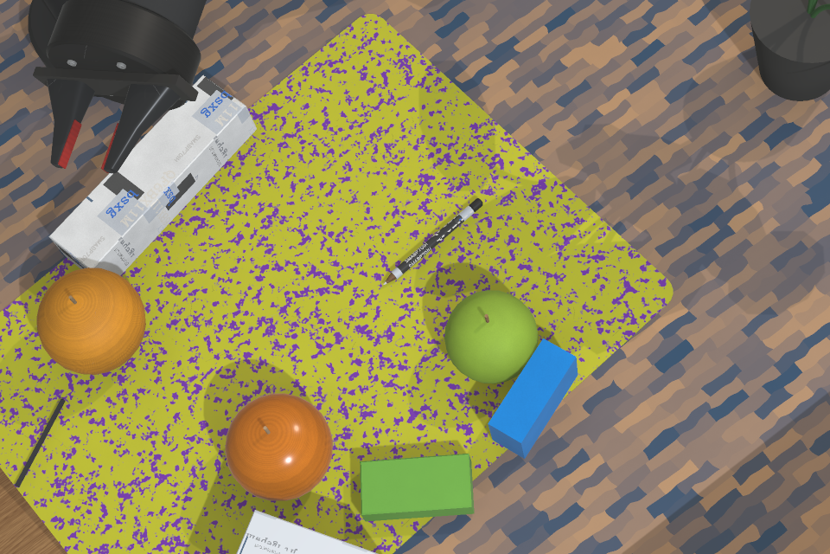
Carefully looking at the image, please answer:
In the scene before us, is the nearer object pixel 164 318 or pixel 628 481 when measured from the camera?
pixel 628 481

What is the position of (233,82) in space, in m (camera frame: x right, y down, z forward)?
(-0.147, -0.157, 1.215)

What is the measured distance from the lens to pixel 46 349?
3.578 feet

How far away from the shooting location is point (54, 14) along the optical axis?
1.180 m

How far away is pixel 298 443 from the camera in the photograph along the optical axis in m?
1.018

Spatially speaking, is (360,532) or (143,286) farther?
(143,286)

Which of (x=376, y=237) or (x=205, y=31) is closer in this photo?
(x=376, y=237)

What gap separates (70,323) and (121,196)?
0.396 feet

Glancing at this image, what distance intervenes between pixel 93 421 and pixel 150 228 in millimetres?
153

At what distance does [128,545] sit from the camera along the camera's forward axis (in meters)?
1.072

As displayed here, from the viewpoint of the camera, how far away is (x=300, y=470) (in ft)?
3.345

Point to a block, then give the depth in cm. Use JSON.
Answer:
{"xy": [417, 487], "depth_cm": 104.0}

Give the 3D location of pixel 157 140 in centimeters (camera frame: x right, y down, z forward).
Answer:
(-19.8, -10.5, 115.6)

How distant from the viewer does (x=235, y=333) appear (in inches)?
44.36

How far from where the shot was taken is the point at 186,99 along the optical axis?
786mm

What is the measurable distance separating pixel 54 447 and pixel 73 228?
16.5cm

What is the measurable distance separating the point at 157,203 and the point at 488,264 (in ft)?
0.838

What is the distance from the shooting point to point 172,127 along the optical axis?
115.9 cm
